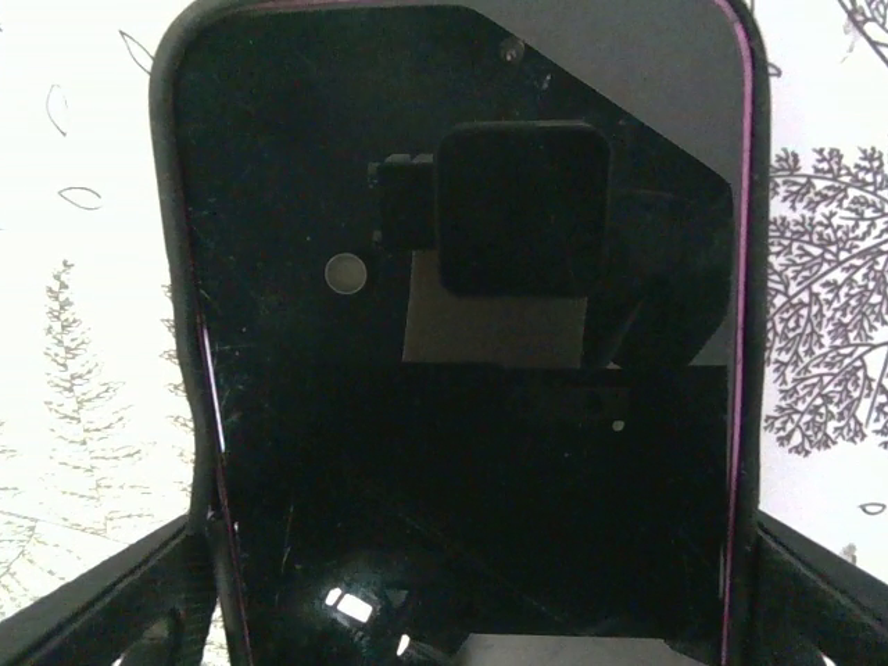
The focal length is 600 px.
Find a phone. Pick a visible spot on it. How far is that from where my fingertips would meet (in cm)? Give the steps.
Where the fingertips would meet: at (475, 550), depth ≈ 9.5 cm
Phone: at (462, 172), depth ≈ 8.0 cm
Forward = object depth - fingertip depth = 8.0 - 9.5 = -1.5 cm
Right of the fingertips ≈ -0.2 cm
Down from the fingertips ≈ -5.6 cm
Total distance = √(forward² + right² + down²) = √((-1.5)² + (-0.2)² + (-5.6)²) = 5.8 cm
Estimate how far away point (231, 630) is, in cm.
9.5
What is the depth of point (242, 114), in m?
0.080
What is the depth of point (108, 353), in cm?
9.1
